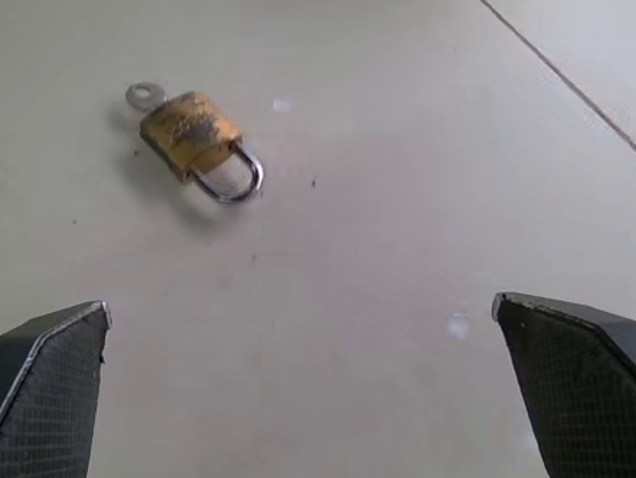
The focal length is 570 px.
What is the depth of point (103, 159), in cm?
17.8
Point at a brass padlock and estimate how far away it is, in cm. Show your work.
Position in the image: (185, 127)
Edge pixels: (168, 165), (220, 113)
Size in the image = √((220 − 168)² + (165 − 113)²) = 74 px
Real size ≈ 2.4 cm
Depth = focal length × real size / size in the image = 570 × 2.4 / 74 = 18.5 cm
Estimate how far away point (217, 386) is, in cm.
14.2
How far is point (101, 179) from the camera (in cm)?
17.5
